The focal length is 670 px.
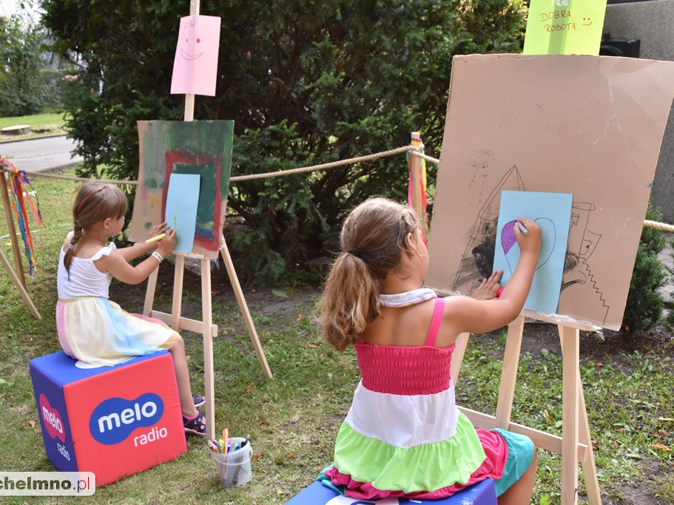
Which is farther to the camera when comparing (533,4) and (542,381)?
(542,381)

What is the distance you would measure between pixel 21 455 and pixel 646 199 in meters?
2.87

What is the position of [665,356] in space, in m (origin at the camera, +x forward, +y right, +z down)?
(3.66, 1.77, 0.56)

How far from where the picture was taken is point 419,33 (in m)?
4.56

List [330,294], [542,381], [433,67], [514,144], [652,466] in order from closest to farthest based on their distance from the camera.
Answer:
[330,294]
[514,144]
[652,466]
[542,381]
[433,67]

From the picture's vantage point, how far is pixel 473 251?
7.64ft

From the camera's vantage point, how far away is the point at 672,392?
3.32 meters

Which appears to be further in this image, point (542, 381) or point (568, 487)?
point (542, 381)

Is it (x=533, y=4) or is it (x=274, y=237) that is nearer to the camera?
(x=533, y=4)

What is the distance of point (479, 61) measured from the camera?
2.27 m

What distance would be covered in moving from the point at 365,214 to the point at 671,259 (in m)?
3.98

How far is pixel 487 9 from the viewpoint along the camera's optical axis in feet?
15.3

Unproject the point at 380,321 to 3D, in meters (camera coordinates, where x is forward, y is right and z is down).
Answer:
(1.88, 0.12, 0.19)

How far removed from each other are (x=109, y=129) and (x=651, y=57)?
4.59 m

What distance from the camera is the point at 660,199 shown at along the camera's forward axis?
591 cm

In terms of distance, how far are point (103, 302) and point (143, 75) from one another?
8.09ft

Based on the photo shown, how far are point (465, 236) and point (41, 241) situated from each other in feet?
17.6

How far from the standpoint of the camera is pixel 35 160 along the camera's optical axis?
10621 millimetres

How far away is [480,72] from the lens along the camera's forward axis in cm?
227

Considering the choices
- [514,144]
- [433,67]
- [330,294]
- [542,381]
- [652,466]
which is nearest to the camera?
[330,294]

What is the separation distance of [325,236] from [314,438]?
7.33 feet

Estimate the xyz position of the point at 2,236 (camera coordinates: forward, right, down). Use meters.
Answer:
(6.93, -3.46, -0.17)

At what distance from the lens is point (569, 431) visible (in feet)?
6.90
